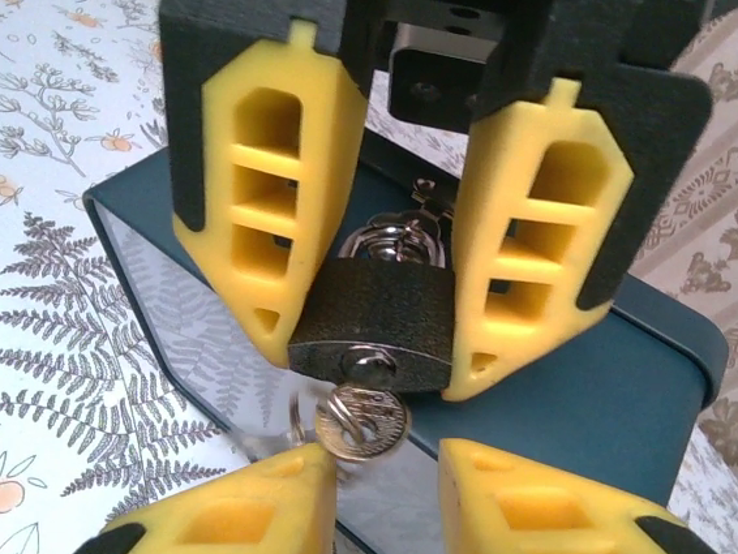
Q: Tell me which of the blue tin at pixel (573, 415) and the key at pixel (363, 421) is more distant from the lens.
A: Looks like the blue tin.
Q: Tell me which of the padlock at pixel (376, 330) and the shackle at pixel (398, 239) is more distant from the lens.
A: Looks like the shackle.
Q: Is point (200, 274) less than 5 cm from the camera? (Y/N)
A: N
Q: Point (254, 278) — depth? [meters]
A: Roughly 0.090 m.
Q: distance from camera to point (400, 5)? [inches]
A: 3.9 in.
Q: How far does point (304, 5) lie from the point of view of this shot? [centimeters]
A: The camera is 6.6 cm from point (304, 5).
